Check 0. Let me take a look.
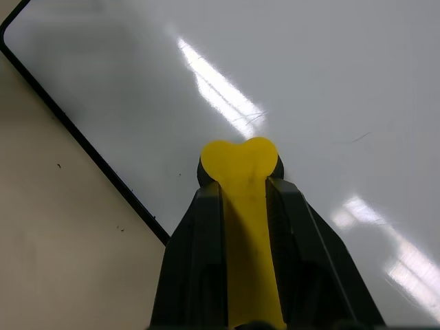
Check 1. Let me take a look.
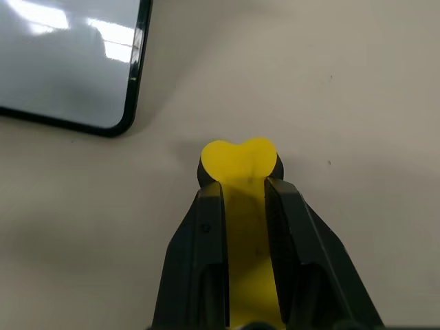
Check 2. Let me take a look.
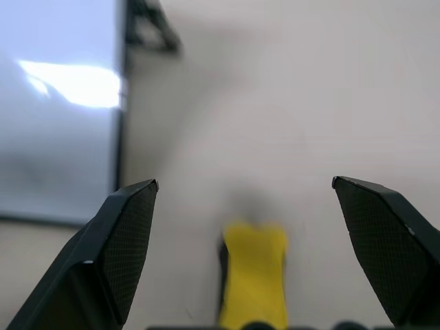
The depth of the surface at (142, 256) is 8.5 cm.
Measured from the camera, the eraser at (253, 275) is 15.0 cm away.
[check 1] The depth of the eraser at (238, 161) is 10.1 cm.
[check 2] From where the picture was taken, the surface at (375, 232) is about 7.7 cm away.
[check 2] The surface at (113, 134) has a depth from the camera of 16.1 cm.
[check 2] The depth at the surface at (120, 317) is 6.8 cm.
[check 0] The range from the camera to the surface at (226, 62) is 14.1 cm.
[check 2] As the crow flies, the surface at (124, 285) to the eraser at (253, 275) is 9.7 cm.
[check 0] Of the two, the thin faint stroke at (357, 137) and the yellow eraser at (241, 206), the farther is the thin faint stroke.
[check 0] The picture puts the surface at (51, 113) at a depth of 14.9 cm.
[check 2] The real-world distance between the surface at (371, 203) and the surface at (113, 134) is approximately 13.8 cm.
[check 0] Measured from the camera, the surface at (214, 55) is 14.3 cm away.
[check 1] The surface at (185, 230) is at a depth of 7.0 cm.
